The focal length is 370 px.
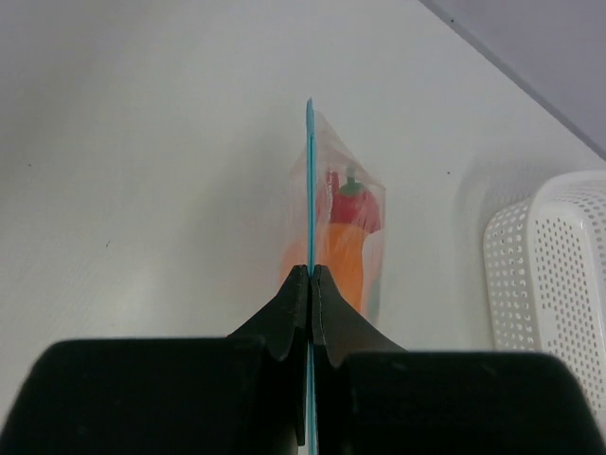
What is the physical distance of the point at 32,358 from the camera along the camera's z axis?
28.4 centimetres

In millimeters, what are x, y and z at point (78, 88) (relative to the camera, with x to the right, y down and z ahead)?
(-197, -119, 313)

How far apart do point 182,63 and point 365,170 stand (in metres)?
0.210

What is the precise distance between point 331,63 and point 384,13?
0.104 meters

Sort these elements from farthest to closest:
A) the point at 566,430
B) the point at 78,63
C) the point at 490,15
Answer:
the point at 490,15
the point at 78,63
the point at 566,430

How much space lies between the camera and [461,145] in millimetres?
453

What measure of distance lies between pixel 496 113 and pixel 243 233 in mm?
368

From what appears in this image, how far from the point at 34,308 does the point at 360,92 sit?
1.208ft

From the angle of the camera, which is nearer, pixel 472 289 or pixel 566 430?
pixel 566 430

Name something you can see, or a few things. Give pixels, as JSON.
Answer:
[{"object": "fake food", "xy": [347, 238]}]

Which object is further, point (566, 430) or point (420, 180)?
point (420, 180)

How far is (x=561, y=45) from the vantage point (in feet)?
1.474

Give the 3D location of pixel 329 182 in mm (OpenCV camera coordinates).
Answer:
(23, -47, 378)

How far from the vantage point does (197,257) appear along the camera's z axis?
33.3 centimetres

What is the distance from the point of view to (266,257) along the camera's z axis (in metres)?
0.355

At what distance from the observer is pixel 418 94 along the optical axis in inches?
17.27

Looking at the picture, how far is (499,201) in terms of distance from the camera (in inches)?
18.27

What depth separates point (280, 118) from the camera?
1.229 ft
